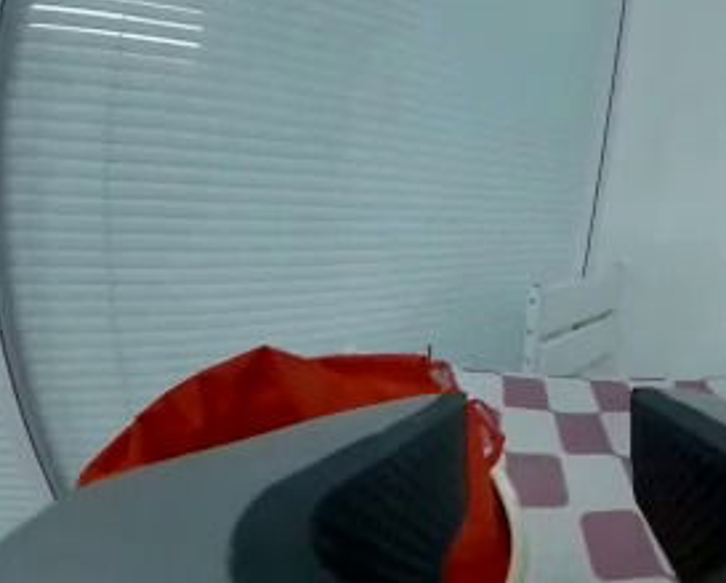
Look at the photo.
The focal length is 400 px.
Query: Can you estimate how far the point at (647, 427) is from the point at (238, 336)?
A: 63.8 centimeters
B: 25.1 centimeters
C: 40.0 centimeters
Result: A: 63.8 centimeters
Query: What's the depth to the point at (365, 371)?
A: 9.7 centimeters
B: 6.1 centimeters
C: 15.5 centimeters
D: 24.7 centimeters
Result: D: 24.7 centimeters
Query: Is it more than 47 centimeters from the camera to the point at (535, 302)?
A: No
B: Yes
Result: B: Yes
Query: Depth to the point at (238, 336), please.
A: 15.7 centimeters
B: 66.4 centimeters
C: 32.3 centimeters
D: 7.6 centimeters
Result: B: 66.4 centimeters
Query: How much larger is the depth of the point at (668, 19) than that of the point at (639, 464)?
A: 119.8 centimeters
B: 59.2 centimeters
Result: B: 59.2 centimeters
